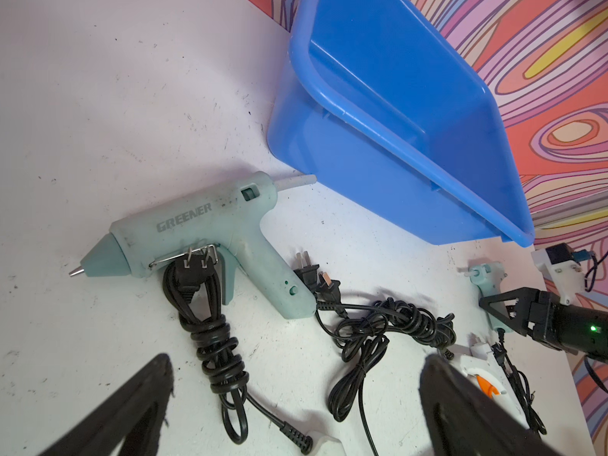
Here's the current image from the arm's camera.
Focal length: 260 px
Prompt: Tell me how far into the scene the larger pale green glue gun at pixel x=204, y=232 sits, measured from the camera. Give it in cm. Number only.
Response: 20.5

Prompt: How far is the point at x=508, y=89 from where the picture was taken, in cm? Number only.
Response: 49.8

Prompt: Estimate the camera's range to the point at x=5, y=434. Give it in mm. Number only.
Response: 142

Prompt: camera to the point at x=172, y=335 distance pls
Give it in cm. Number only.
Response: 20.1

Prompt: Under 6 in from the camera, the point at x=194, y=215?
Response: no

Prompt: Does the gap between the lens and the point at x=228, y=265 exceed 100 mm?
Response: yes

